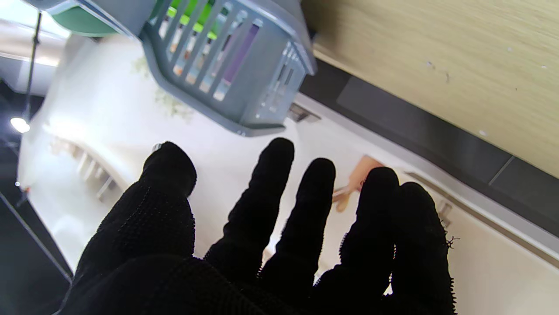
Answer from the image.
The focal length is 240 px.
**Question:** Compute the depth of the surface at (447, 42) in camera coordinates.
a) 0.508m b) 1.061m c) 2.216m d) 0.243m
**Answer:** d

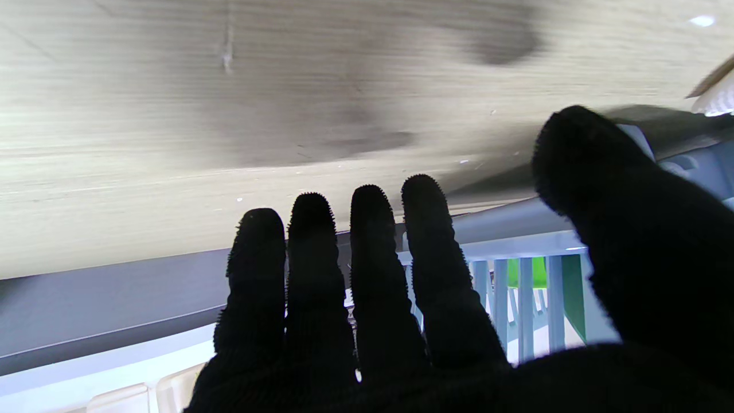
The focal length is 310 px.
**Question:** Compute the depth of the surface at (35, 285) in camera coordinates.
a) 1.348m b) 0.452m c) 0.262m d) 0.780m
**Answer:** b

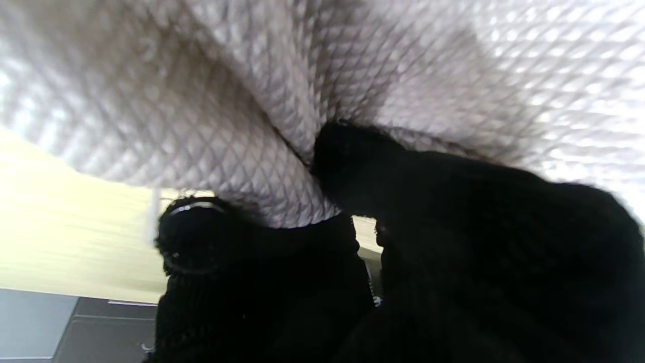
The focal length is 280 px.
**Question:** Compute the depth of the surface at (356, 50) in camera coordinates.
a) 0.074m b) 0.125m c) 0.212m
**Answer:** a

